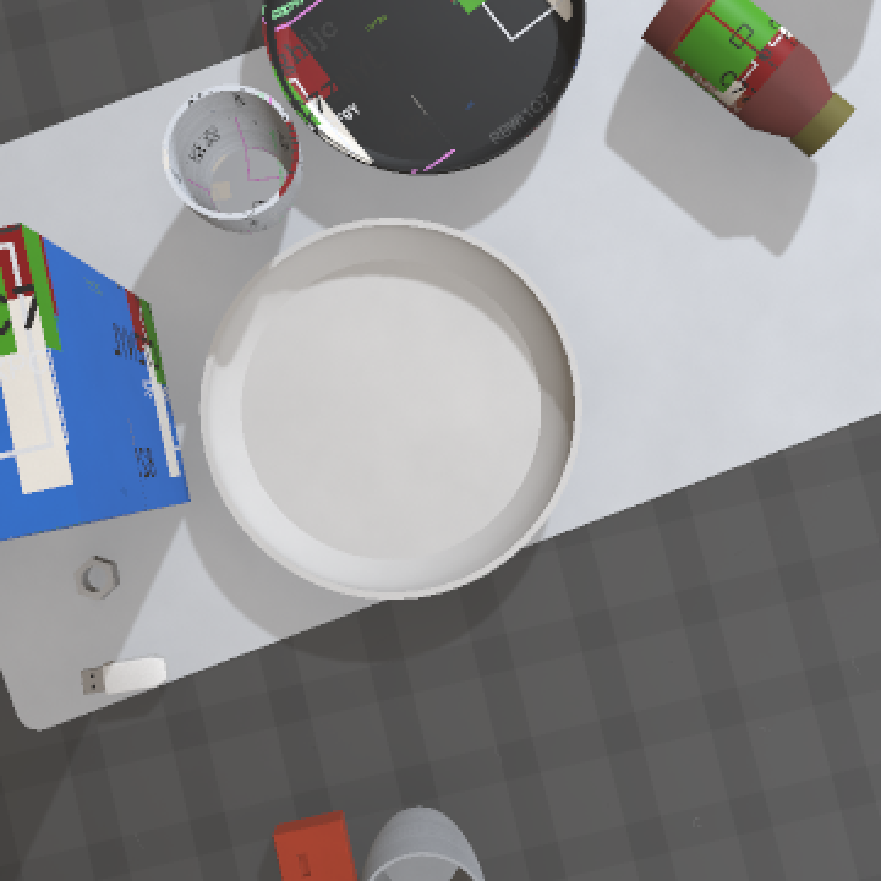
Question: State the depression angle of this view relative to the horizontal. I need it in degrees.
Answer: 87°

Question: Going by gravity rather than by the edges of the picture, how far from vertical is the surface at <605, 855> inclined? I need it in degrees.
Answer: 90°

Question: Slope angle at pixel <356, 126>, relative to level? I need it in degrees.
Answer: 1°

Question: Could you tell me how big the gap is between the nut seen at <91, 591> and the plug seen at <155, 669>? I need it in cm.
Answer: 3 cm

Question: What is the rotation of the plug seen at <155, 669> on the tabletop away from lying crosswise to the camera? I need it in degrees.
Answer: 10°

